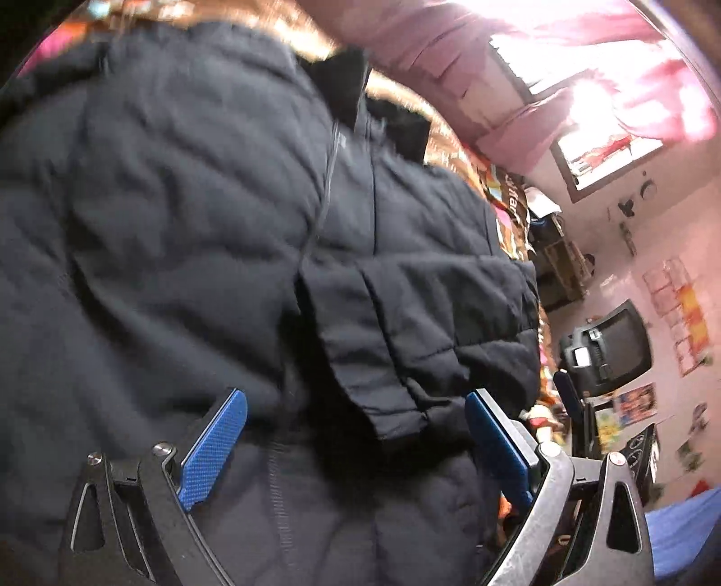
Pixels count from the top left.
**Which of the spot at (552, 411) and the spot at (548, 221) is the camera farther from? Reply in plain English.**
Farther: the spot at (548, 221)

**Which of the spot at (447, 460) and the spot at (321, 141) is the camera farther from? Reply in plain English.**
Farther: the spot at (321, 141)

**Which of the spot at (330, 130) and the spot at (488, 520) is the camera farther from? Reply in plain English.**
Farther: the spot at (330, 130)

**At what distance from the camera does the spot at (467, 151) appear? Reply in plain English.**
Around 102.6 centimetres.

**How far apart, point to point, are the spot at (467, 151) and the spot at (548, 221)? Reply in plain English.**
My estimate is 65.9 centimetres.

